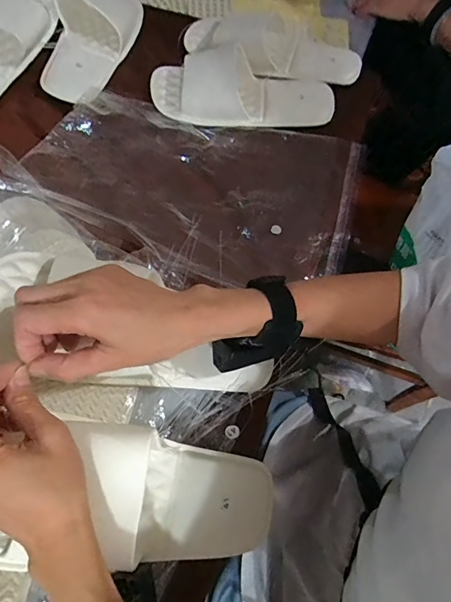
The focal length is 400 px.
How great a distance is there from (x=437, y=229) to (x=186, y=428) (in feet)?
1.832

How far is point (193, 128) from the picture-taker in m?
0.554

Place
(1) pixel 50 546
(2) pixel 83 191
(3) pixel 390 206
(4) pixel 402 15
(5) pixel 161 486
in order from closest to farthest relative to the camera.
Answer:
(1) pixel 50 546 → (5) pixel 161 486 → (2) pixel 83 191 → (4) pixel 402 15 → (3) pixel 390 206

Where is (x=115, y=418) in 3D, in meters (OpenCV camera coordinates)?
(-0.097, 0.105, 0.355)

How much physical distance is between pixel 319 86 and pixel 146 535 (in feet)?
1.941

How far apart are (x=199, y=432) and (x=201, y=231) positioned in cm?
23.0

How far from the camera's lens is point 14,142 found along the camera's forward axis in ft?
1.860

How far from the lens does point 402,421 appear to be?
53.5cm

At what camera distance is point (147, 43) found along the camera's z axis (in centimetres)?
66.1

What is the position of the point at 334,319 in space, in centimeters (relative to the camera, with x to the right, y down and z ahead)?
(9.0, 1.6, 32.7)

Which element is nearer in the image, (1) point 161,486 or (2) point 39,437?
(2) point 39,437

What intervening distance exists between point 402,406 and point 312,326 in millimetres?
931

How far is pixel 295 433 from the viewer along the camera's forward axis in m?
0.584

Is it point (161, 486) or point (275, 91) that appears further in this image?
point (275, 91)

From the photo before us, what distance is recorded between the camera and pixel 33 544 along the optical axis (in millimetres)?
243

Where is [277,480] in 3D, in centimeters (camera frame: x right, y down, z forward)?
(7.6, 26.2, 56.3)

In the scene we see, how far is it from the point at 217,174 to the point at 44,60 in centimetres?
29.6

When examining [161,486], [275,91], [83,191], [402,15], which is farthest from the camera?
[402,15]

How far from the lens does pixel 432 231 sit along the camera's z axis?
695 millimetres

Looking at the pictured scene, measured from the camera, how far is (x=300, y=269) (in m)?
0.479

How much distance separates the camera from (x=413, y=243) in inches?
29.11

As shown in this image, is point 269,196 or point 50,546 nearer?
point 50,546

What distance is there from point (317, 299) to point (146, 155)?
32.5 centimetres
